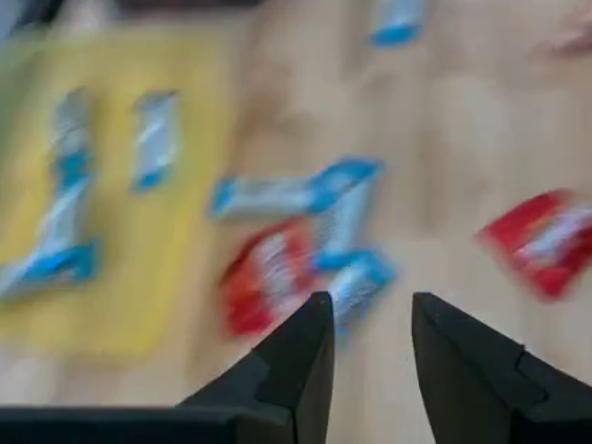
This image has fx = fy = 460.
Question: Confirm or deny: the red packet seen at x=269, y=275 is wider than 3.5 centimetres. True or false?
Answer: true

